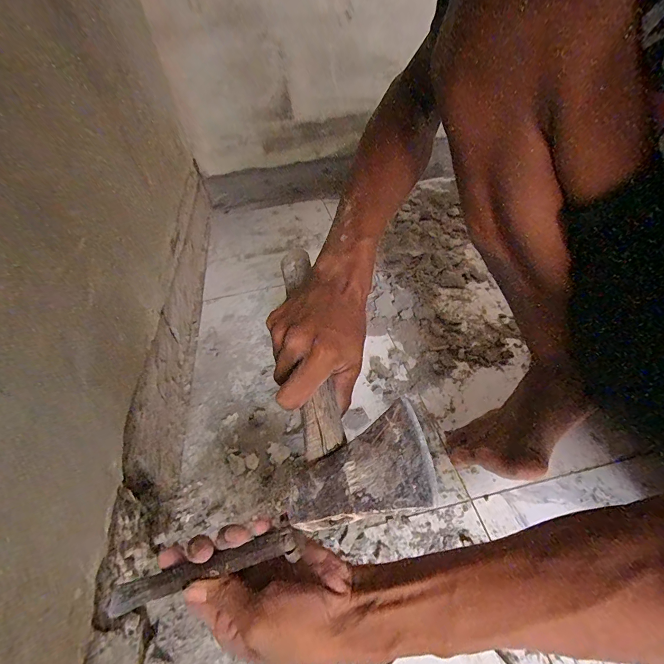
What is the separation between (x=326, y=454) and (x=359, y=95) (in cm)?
100.0

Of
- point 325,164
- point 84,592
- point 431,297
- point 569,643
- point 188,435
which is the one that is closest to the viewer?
point 569,643

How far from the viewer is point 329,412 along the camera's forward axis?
9.94 inches

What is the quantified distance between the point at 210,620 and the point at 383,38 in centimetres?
114.0

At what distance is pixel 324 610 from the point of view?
0.759ft

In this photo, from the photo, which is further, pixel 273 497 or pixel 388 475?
pixel 273 497

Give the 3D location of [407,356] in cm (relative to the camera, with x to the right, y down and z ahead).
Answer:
(11.8, 3.8, 54.3)

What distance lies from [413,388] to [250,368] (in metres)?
0.260

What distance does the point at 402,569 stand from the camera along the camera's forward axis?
25.0cm

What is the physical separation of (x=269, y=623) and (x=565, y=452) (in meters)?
0.377

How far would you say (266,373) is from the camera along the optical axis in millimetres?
539

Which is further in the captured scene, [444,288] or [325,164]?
[325,164]

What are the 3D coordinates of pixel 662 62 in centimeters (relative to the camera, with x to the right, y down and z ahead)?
(25.0, -20.4, 26.3)

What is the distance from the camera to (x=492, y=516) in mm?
371

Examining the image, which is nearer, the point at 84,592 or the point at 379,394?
the point at 84,592

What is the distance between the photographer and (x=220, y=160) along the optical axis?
0.908 m

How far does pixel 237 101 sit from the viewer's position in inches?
32.91

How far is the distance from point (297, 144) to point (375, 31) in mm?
311

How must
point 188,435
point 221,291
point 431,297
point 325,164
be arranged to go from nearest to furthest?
point 188,435 → point 431,297 → point 221,291 → point 325,164

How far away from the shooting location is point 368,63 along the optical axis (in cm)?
89.1

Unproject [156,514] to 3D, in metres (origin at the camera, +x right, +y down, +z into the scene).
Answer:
(-0.196, 0.203, 0.386)

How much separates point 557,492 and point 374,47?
1.027m

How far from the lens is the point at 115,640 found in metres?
0.280
